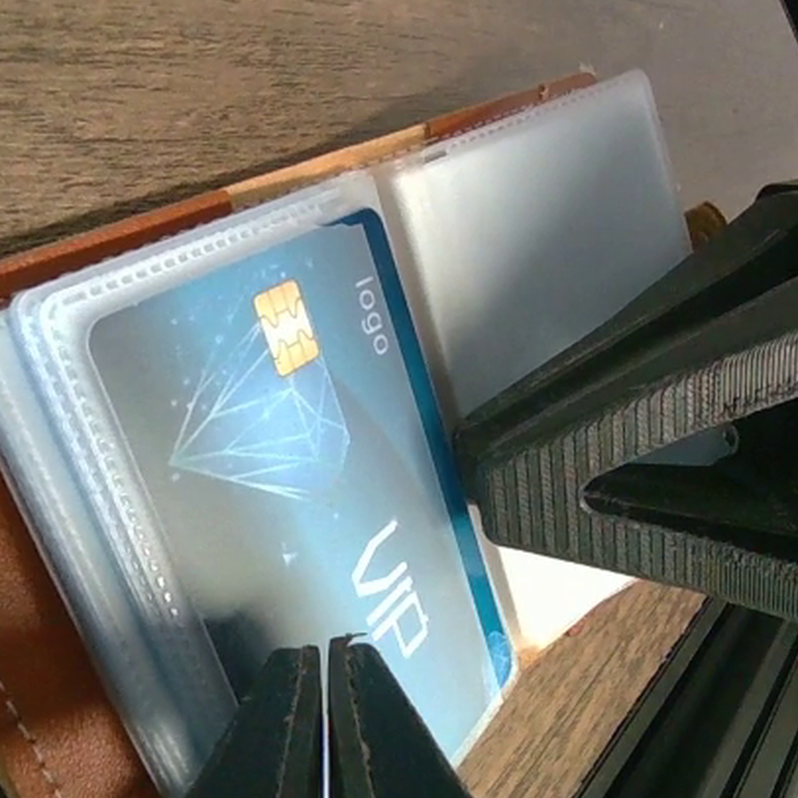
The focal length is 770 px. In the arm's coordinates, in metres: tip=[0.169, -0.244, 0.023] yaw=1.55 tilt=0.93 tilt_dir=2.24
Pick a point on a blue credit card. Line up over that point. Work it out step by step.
Blue credit card: at (270, 394)
Spot straight below the gripper: (240, 671)
Offset right in the picture ≈ -0.005 m (as if seen from straight overhead; perspective puts the point's pixel right of the landing spot)
Offset up in the picture ≈ 0.037 m
Picture right, in the arm's axes = (cos(yaw), sin(yaw)) = (cos(1.55), sin(1.55)) = (0.021, 1.000)
Picture up, in the arm's axes = (-sin(yaw), cos(yaw)) = (-1.000, 0.021)
Move = offset right · picture right + offset up · picture up = -0.005 · (0.021, 1.000) + 0.037 · (-1.000, 0.021) = (-0.037, -0.004) m
New position = tip + move = (0.169, -0.244) + (-0.037, -0.004) = (0.132, -0.248) m
Length of the move = √((-0.037)² + (-0.004)²) = 0.037 m
Lined up before the move (within 0.02 m)? 0.037 ≥ 0.02, so no
